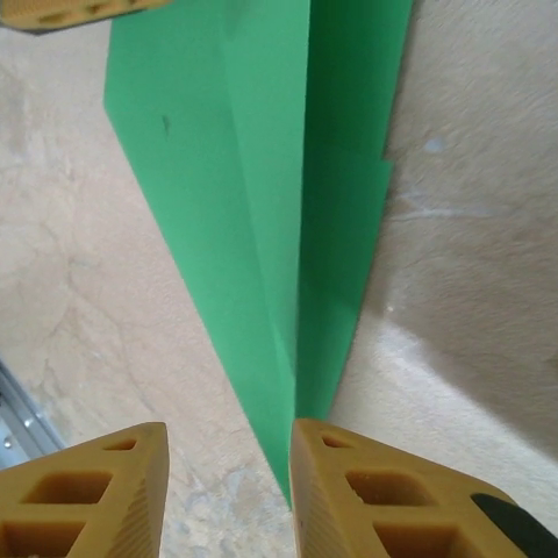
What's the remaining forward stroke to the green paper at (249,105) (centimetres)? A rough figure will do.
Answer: 6
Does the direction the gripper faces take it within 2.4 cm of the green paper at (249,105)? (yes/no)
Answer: No.
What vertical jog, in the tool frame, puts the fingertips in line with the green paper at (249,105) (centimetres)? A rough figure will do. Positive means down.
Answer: -6
